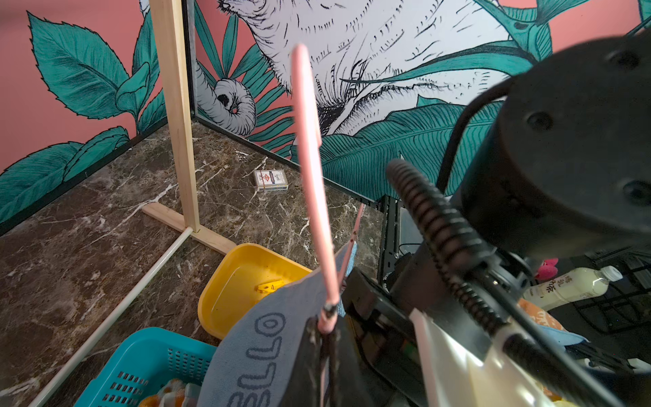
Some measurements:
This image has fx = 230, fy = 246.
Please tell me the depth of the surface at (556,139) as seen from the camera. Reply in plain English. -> Along the camera's viewing axis, the surface at (556,139) is 6.9 cm out.
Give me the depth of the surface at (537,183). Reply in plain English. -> In camera coordinates, the surface at (537,183) has a depth of 6.8 cm.
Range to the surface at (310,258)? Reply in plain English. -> In camera coordinates, the surface at (310,258) has a depth of 55.9 cm.
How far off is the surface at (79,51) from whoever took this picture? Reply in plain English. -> The surface at (79,51) sits 43.7 cm from the camera.
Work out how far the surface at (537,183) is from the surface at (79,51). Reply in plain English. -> Taking depth into account, the surface at (537,183) and the surface at (79,51) are 69.6 cm apart.
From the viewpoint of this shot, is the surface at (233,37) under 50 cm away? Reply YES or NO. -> NO.
